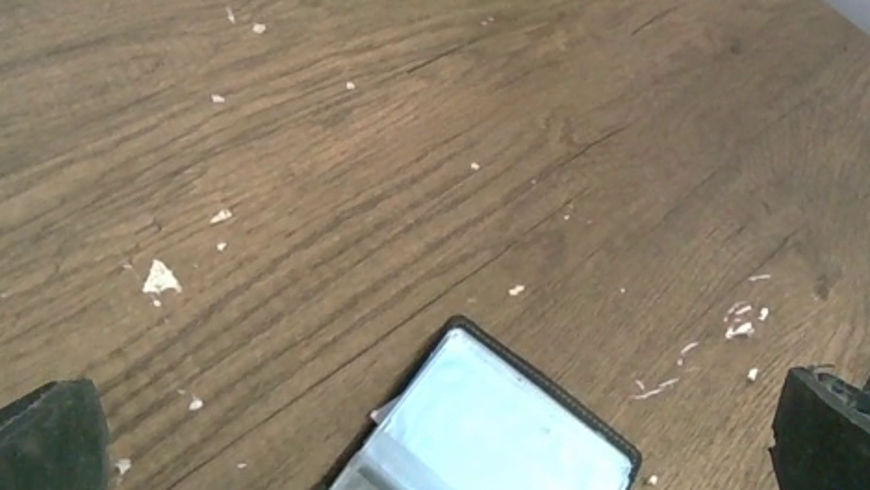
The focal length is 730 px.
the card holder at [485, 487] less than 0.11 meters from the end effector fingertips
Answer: No
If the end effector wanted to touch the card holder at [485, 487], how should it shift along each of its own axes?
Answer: Right by 0.019 meters; down by 0.169 meters; forward by 0.134 meters
